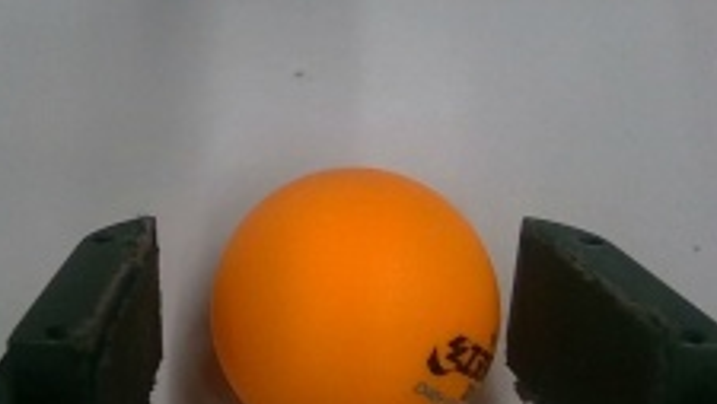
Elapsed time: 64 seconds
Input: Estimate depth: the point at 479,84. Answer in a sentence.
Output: The point at 479,84 appears at a camera distance of 138 millimetres.
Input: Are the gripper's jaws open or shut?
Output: They are open.
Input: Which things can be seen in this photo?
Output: An orange ball, two dark gripper fingers and a pale grey surface are in view.
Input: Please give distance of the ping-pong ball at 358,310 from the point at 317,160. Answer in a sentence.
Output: The ping-pong ball at 358,310 and the point at 317,160 are 51 millimetres apart.
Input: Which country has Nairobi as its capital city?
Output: Nairobi is the capital of Kenya.
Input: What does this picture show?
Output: It shows an orange ball with dark printing on it, sitting between the two fingers of a gripper above a plain pale surface.
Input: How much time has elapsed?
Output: 64 seconds
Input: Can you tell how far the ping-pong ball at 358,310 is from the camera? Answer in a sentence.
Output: Relative to the camera, the ping-pong ball at 358,310 sits at a depth of 84 millimetres.
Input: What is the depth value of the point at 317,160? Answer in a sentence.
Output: The camera sees the point at 317,160 at a depth of 130 millimetres.
